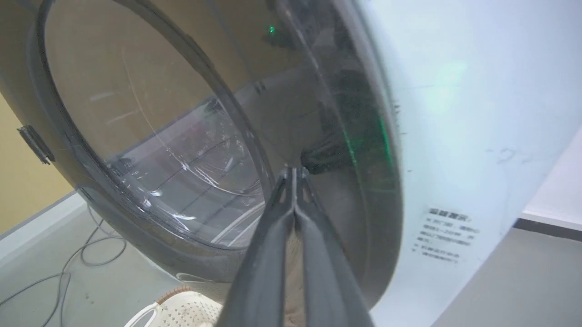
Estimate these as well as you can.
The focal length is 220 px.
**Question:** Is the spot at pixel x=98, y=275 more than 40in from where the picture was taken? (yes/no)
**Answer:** No.

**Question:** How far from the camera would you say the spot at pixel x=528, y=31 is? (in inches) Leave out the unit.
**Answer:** 2.8

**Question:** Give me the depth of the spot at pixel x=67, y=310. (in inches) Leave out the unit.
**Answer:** 21.7

